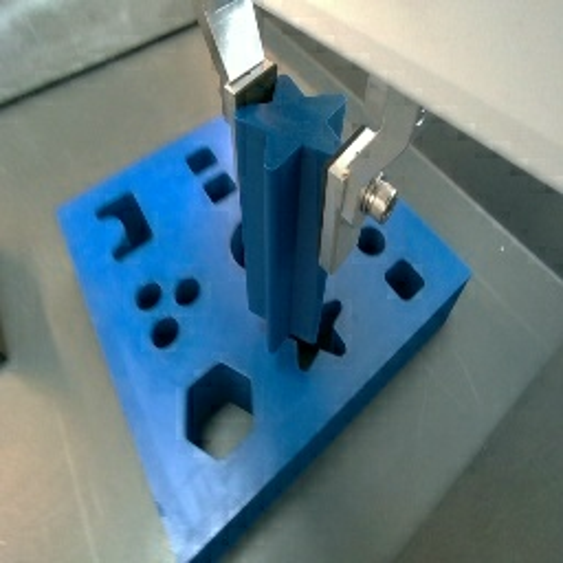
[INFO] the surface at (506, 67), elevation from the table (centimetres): 21
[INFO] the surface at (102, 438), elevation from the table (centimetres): 0
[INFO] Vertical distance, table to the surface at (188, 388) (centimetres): 5
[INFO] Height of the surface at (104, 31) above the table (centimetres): 2
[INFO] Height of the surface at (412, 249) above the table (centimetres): 5
